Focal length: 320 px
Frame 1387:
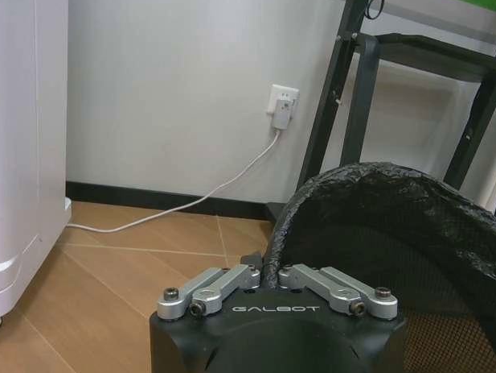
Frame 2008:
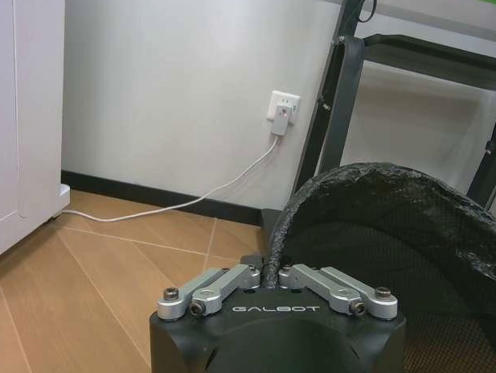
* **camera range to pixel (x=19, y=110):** 55.5 centimeters.
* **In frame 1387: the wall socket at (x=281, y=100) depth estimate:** 91.1 centimeters.
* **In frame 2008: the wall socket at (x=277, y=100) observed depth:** 92.4 centimeters.
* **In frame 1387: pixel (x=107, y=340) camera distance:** 51.3 centimeters.
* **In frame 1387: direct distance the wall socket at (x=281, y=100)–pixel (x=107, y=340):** 71.7 centimeters.
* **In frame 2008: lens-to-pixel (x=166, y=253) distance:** 79.8 centimeters.
